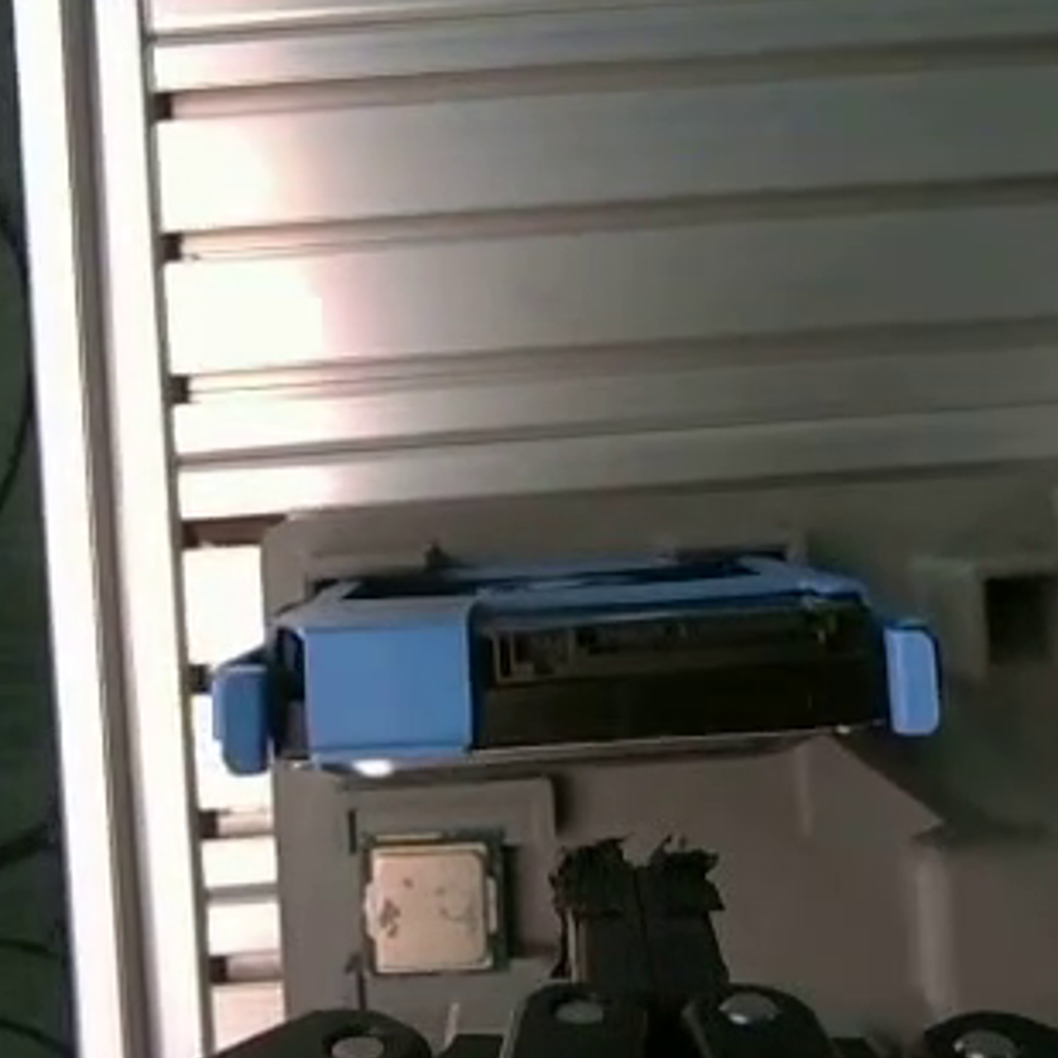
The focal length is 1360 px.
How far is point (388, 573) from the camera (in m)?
0.341
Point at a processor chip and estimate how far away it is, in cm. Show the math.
Position in the image: (429, 888)
Edge pixels: (364, 907), (498, 907)
Apparent size = 498 - 364 = 134 px
Physical size ≈ 3.4 cm
Depth = focal length × physical size / apparent size = 1360 × 3.4 / 134 = 34.5 cm
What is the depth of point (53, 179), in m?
0.373
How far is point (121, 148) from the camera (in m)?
0.374
